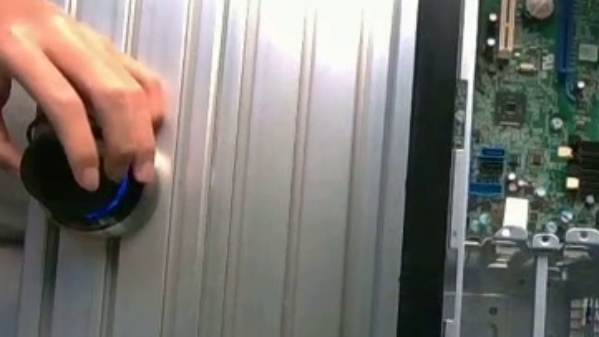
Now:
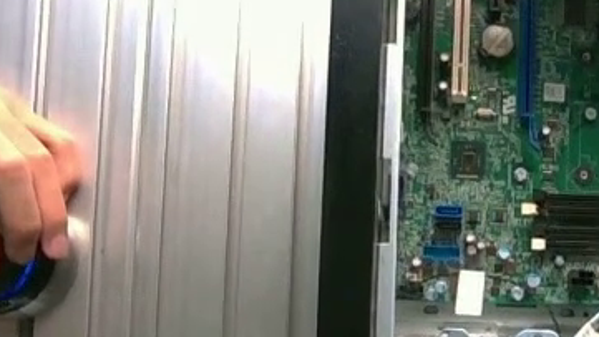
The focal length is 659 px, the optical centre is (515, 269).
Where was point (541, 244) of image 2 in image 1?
[575, 183]
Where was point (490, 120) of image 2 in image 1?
[531, 74]
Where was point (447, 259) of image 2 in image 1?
[490, 195]
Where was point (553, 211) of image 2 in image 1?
[585, 156]
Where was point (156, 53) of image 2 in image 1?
[234, 11]
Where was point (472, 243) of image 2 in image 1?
[513, 181]
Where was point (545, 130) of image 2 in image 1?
[579, 85]
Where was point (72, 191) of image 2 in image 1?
[158, 126]
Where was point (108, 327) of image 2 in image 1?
[185, 249]
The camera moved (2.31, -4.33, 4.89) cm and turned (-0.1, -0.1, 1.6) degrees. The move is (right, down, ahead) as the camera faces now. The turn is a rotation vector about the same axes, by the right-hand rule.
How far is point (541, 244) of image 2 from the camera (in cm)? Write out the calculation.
Match in image 1: (575, 183)
Lens distortion: small
With the camera's turn undone = (575, 183) rotated by (0.1, 0.1, -1.6) degrees = (574, 180)
Disparity in y = 180 - 244 = -64 px
Pixels from centre = 180 - 269 = -89 px
Depth = (focal length · move down - pixels from centre · move ahead) / disparity = (659 · (-4.33) - (-89) · 4.89) / (-64) = (-2853.47 - (-435.21)) / (-64) = -2418.26 / (-64) = 37.8 cm
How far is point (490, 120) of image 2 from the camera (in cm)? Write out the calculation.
Match in image 1: (531, 74)
Lens distortion: small
With the camera's turn undone = (531, 74) rotated by (0.1, 0.1, -1.6) degrees = (527, 72)
Disparity in y = 72 - 120 = -48 px
Pixels from centre = 72 - 269 = -197 px
Depth = (focal length · move down - pixels from centre · move ahead) / disparity = (659 · (-4.33) - (-197) · 4.89) / (-48) = (-2853.47 - (-963.33)) / (-48) = -1890.14 / (-48) = 39.4 cm
